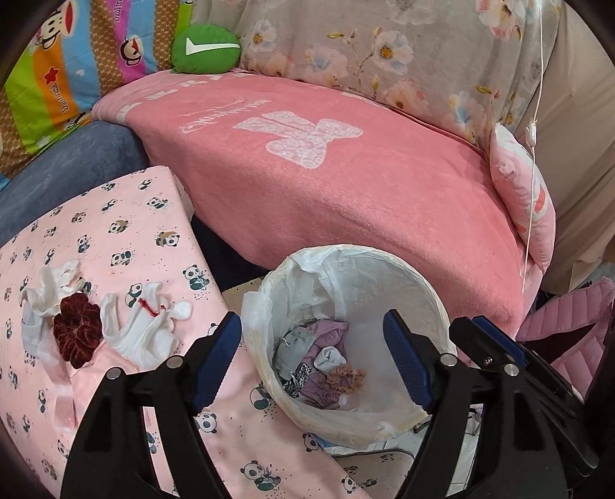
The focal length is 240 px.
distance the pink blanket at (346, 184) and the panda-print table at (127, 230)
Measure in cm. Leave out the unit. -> 34.8
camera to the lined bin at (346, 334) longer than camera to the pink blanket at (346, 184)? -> Yes
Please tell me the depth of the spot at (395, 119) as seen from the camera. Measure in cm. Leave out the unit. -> 65.8
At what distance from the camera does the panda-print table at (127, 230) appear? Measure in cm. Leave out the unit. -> 26.9
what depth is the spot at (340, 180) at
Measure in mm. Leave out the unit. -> 366
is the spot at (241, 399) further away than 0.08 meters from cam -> Yes
